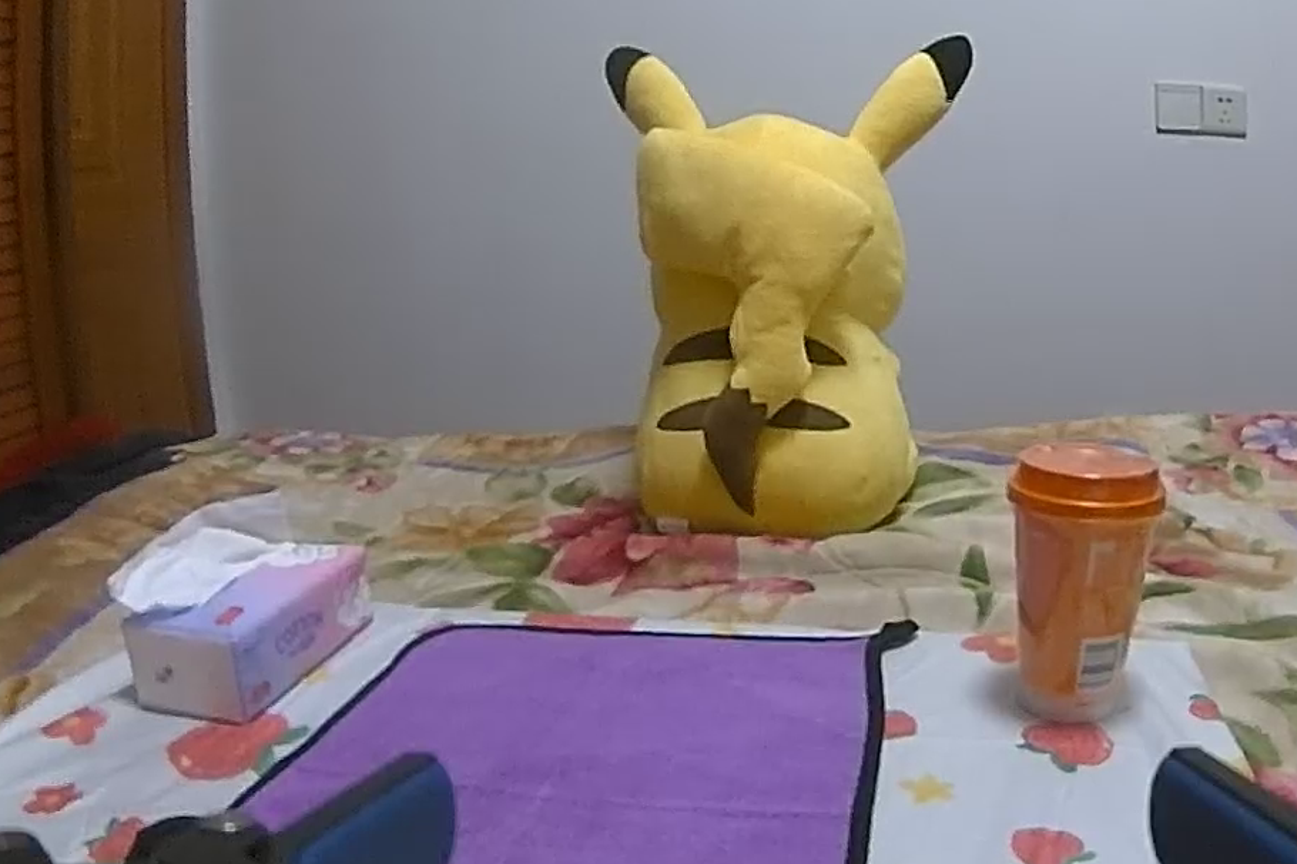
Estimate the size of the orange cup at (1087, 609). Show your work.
Real size ≈ 14.4 cm
Edge pixels: (1087, 444), (1087, 719)
Size in pixels = 719 - 444 = 275 px
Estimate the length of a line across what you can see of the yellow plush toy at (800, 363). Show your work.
Real size ≈ 35.6 cm
Edge pixels: (791, 119), (807, 537)
Size in pixels = √((807 - 791)² + (537 - 119)²) = 418 px
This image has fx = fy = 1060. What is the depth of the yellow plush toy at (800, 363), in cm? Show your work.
Depth = focal length · real size / size in pixels = 1060 · 35.6 / 418 = 90.3 cm
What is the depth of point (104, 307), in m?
1.628
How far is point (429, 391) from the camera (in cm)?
195.5
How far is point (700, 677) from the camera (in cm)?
59.1
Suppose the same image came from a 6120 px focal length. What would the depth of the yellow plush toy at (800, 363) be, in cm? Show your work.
Depth = focal length · real size / size in pixels = 6120 · 35.6 / 418 = 521.2 cm
